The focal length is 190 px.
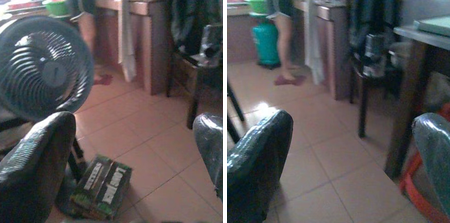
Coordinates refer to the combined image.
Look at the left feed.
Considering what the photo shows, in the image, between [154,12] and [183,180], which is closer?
[183,180]

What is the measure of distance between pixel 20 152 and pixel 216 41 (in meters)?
0.990

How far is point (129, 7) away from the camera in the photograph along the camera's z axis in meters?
1.270

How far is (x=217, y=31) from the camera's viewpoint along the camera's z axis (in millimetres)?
825

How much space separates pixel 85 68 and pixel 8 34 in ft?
0.633

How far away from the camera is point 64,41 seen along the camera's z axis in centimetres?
47.0

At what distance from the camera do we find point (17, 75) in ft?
1.355

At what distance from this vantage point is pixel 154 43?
1.236 metres

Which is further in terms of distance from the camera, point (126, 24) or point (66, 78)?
point (126, 24)

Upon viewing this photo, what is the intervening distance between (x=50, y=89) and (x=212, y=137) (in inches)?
17.12

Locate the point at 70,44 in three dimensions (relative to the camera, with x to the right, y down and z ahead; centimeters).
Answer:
(-10.1, -16.9, 48.2)

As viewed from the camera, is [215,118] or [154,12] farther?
[154,12]

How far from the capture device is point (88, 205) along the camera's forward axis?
717 mm

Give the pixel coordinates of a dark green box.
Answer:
(103, 186)

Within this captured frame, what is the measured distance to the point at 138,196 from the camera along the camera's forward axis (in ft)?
2.785

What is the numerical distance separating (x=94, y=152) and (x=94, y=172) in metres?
0.264

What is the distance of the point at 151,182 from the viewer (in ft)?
2.914

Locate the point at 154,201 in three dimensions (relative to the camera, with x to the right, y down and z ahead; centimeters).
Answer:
(18.8, 39.6, 82.3)
